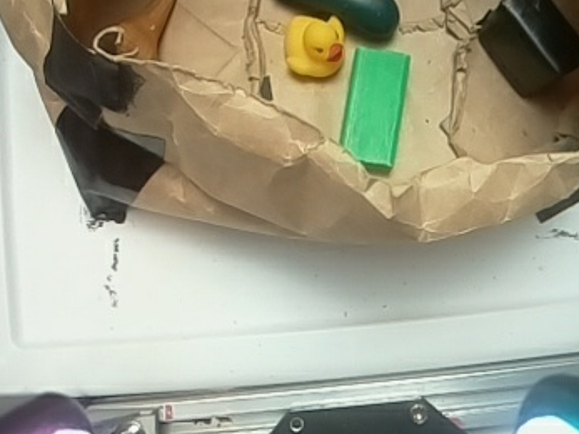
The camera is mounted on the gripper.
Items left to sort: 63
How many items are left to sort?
There are 63 items left to sort.
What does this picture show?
It shows a brown paper container on a white surface, holding a yellow rubber duck, a green block and a few other objects.
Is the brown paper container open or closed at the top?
Open at the top
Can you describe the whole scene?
A crumpled brown paper container with black tape on it sits on a white surface. Inside are a yellow rubber duck, a green block, a dark green rounded object, a black object and something orange-brown. A metal rail and parts of the gripper show along the bottom of the view.
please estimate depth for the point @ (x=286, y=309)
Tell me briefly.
Close to 288 mm.
